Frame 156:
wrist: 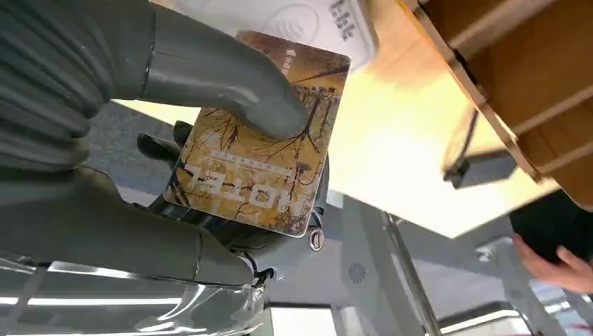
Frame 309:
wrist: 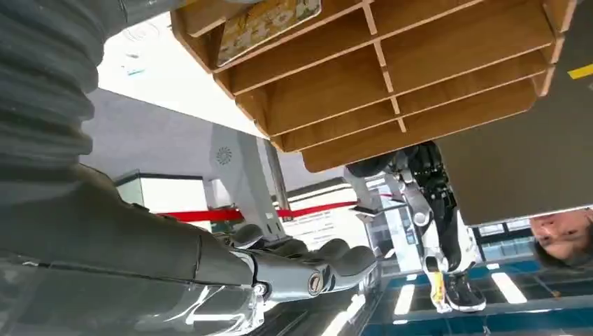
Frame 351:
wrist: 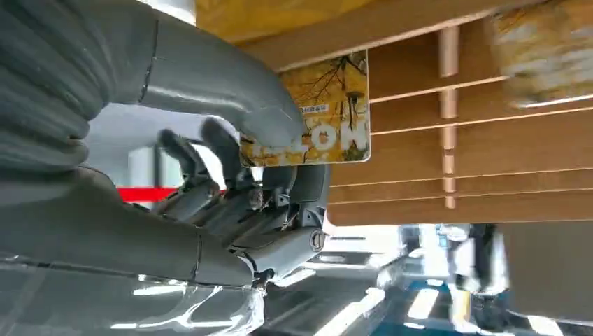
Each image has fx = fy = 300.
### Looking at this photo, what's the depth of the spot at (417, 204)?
Maybe 0.24 m.

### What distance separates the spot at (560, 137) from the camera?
Approximately 0.16 m.

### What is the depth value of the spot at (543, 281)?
Somewhere near 0.26 m.

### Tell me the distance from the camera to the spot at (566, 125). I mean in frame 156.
Somewhere near 0.15 m.

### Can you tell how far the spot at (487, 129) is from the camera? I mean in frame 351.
Approximately 0.18 m.

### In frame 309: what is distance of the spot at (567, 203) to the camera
About 0.27 m from the camera.

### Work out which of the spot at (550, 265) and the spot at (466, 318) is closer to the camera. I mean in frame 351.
The spot at (550, 265) is closer to the camera.

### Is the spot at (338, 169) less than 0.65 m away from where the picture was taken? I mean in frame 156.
yes

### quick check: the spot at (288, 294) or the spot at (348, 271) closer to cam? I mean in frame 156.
The closer one is the spot at (348, 271).

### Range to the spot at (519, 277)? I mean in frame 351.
Somewhere near 0.27 m.

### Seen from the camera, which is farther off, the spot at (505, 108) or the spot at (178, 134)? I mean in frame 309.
The spot at (178, 134) sits farther back.

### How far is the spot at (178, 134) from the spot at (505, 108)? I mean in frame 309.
It's about 2.56 m.

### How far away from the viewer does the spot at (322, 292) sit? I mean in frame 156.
Looks like 3.24 m.

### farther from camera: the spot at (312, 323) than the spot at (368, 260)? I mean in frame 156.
yes

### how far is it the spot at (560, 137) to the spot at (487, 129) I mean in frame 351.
Around 0.03 m, point to point.

